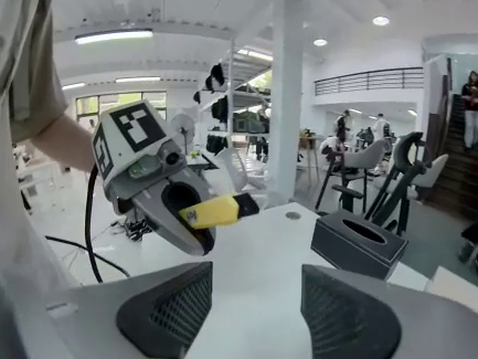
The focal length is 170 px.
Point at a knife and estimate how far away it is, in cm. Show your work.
Position in the image: (215, 210)
Edge pixels: (216, 197), (222, 226)
Span in the image = sqrt((222 - 216)^2 + (226 - 197)^2) = 30 px
Actual span: about 2.7 cm
Depth = focal length * actual span / span in the image = 170 * 2.7 / 30 = 15.3 cm
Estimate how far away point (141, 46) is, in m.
2.391
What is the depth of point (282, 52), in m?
1.354
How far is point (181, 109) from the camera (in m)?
5.177
